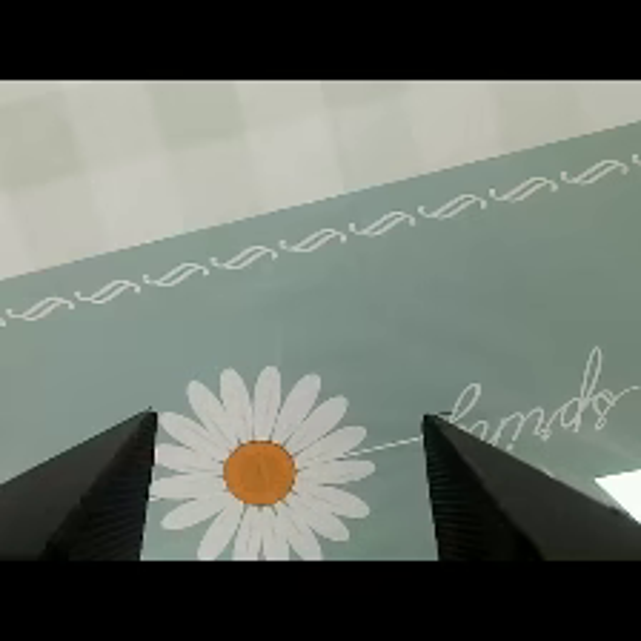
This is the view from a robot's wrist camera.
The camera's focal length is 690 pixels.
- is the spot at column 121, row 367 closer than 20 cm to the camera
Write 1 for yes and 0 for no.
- 0
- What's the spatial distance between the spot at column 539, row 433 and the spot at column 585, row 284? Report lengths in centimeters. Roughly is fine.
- Approx. 8 cm
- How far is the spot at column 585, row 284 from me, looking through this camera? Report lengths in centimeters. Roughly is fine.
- Approx. 35 cm
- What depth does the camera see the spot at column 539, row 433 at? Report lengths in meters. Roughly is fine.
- Approx. 0.37 m
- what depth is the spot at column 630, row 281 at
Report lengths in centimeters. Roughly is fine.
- Approx. 35 cm
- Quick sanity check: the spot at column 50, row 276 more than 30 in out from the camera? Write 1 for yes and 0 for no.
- 0
